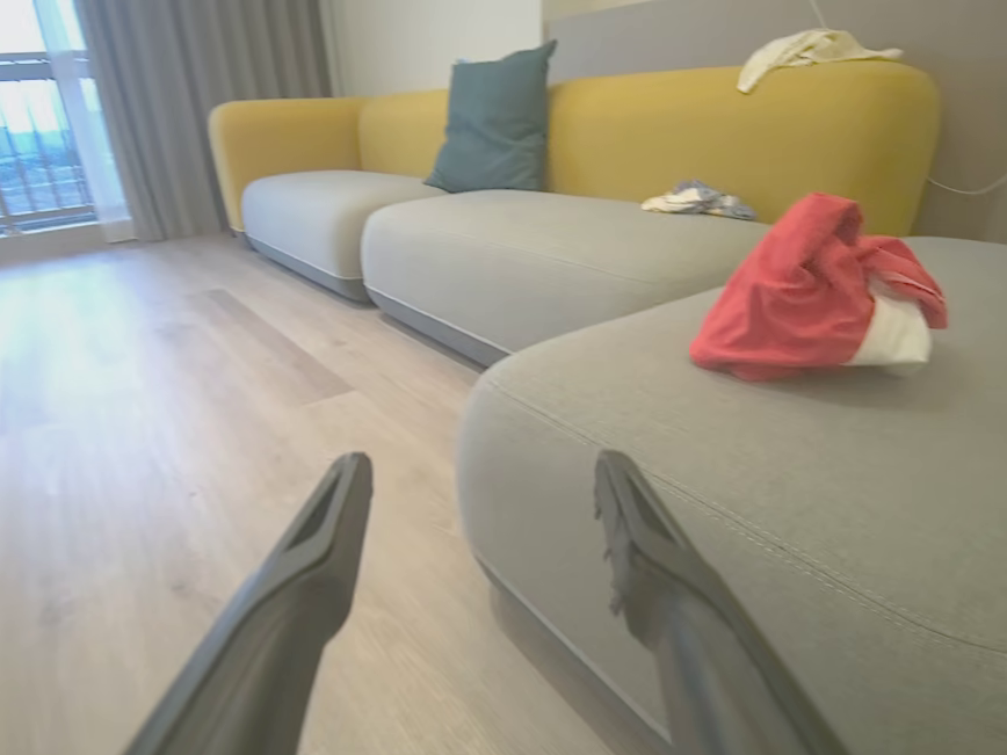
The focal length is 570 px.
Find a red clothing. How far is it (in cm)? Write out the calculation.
Position in the image: (795, 297)
Endpoints: (745, 259), (882, 368)
Span in the image = √((882 − 745)² + (368 − 259)²) = 175 px
True span ≈ 14.2 cm
Depth = focal length × true span ÷ span in the image = 570 × 14.2 ÷ 175 = 46.3 cm
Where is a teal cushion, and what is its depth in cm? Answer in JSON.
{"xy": [492, 123], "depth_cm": 176.1}
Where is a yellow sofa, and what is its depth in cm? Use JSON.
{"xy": [747, 128], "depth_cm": 127.0}
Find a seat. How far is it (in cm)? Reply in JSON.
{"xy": [921, 523], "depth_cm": 35.0}
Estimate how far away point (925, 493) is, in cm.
36.6
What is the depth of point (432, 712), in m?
0.630
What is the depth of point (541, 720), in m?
0.618
